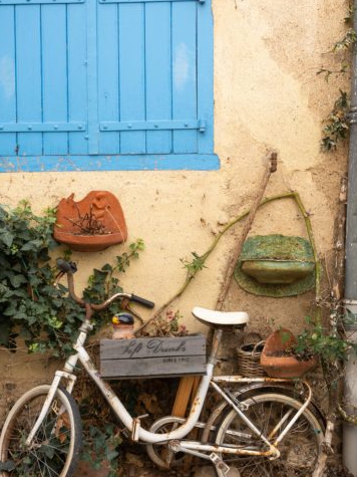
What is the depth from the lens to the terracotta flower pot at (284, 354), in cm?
372.7
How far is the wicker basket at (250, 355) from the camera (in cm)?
382.6
